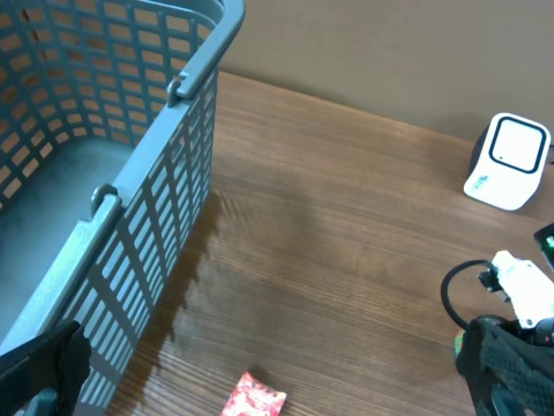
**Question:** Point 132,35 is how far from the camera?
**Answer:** 0.408m

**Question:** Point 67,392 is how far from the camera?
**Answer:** 0.086m

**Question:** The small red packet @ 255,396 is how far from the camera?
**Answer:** 0.374m

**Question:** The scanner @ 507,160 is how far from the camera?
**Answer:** 0.553m

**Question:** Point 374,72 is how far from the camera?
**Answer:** 0.646m

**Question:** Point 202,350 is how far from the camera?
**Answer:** 0.426m

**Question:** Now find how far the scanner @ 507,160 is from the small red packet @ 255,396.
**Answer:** 0.482m

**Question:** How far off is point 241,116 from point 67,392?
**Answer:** 0.606m

